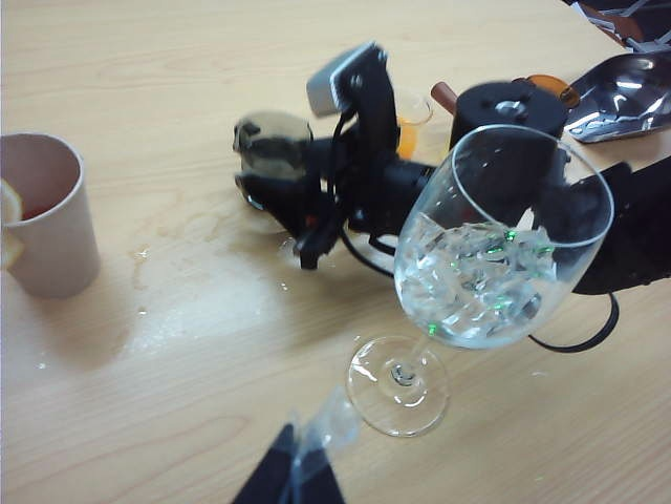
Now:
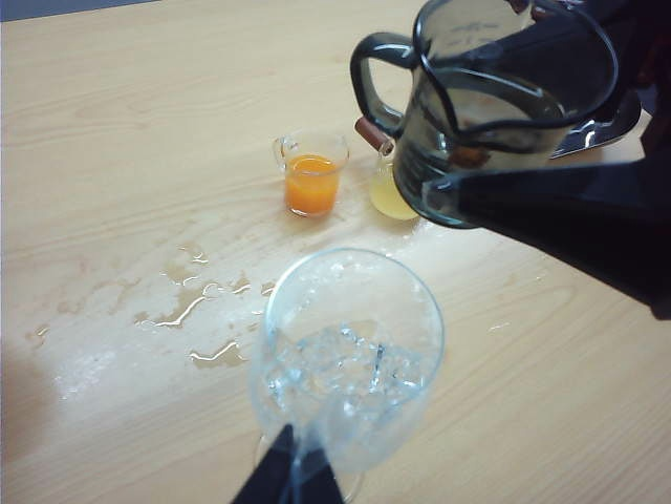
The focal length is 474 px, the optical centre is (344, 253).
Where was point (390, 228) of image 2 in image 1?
hidden
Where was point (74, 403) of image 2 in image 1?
[177, 315]
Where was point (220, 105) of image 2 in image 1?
[299, 68]
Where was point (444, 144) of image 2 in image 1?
moved
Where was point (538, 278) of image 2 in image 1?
hidden
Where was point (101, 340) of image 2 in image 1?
[199, 263]
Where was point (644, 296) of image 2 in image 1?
moved
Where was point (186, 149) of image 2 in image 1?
[269, 104]
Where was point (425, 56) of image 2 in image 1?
moved
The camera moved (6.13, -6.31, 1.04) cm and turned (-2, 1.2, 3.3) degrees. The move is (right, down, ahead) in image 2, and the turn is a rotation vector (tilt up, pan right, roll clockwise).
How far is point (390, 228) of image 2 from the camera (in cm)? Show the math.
Same point in image 1: hidden, so can't triangulate
Estimated depth ≈ 45.8 cm
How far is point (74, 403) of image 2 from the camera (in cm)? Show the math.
Same point in image 1: (177, 315)
Lens distortion: small
Corrected for the turn = (177, 315) rotated by (2, -1.2, -3.3) degrees = (170, 308)
Parallax in x = 170 − 74 = 96 px
Pixels from centre = 170 − 344 = -174 px
Depth = (focal length × move right − pixels from centre × move ahead) / parallax = (474 × 6.13 − (-174) × 1.04) / 96 = (2905.62 − (-180.96)) / 96 = 3086.58 / 96 = 32.2 cm
